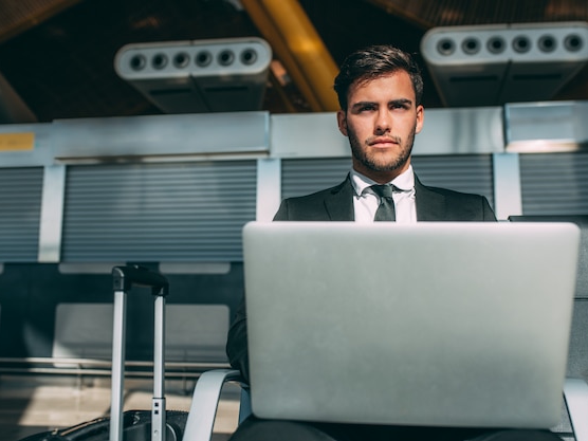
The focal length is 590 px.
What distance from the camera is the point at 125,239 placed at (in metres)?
4.36

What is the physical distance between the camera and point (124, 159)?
174 inches

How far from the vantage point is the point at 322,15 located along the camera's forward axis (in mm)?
8130

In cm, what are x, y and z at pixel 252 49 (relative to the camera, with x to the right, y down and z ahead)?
(-32, -131, 451)

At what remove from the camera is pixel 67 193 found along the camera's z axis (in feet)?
14.8

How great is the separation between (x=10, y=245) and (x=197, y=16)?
5.29 meters

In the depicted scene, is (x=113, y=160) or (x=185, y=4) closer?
(x=113, y=160)

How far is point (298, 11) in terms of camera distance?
5373mm

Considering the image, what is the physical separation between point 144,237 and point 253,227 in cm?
377

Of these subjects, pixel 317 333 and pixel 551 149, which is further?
pixel 551 149

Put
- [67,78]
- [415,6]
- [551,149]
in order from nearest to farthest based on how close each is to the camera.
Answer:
[551,149] → [415,6] → [67,78]

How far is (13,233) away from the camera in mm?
4508

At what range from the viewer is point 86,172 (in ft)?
14.8

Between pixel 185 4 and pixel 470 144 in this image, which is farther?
pixel 185 4

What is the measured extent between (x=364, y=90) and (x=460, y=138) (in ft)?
9.70

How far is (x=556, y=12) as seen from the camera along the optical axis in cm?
528

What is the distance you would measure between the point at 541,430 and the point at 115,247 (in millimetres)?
3911

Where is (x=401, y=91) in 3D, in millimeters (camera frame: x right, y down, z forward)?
(247, -297, 1361)

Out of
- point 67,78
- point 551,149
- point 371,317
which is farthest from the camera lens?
point 67,78

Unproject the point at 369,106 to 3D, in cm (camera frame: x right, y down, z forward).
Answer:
(17, -26, 135)

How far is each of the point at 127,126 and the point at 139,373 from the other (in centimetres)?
180

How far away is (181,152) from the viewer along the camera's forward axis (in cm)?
431

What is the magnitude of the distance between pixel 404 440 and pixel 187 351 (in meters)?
3.09
